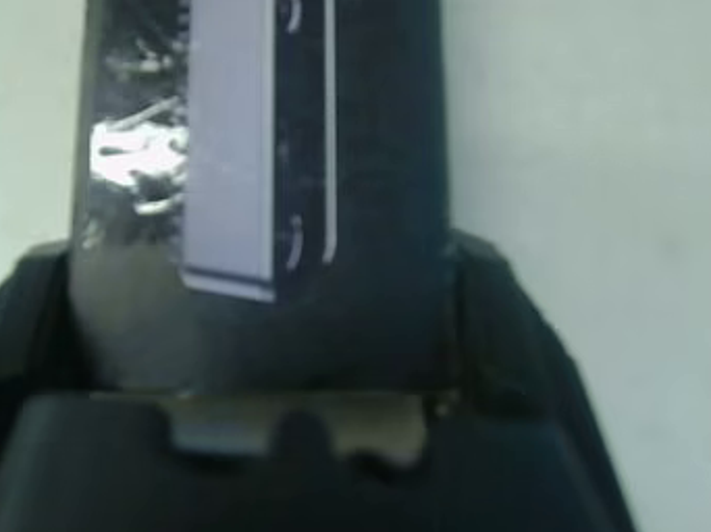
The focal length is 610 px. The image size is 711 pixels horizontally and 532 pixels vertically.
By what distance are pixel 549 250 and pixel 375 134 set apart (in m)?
0.049

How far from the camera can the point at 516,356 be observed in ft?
0.273

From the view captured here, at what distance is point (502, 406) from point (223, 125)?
56 millimetres

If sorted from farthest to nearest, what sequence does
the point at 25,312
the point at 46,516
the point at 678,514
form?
the point at 678,514 > the point at 25,312 > the point at 46,516

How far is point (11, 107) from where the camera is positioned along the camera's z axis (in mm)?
123

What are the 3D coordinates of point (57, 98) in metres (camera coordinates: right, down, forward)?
(-0.064, -0.036, 0.125)

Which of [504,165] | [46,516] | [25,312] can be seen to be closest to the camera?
[46,516]

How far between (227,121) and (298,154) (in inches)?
0.48

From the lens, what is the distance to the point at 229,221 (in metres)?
0.089

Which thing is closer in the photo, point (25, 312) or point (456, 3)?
point (25, 312)

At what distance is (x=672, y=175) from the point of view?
0.137 meters

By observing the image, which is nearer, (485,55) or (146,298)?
(146,298)

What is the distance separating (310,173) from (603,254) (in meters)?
0.065

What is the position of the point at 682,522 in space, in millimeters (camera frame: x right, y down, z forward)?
(53, 42, 108)

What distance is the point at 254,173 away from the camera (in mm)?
91

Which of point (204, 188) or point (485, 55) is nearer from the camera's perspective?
point (204, 188)

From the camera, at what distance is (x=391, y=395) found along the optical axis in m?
0.085

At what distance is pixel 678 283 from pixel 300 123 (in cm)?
8.0

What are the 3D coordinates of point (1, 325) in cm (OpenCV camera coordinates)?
(-4.7, 0.8, 7.6)

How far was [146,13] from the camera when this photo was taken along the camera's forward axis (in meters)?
0.097

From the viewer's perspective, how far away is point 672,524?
0.108 meters

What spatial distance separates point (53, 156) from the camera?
0.119 metres
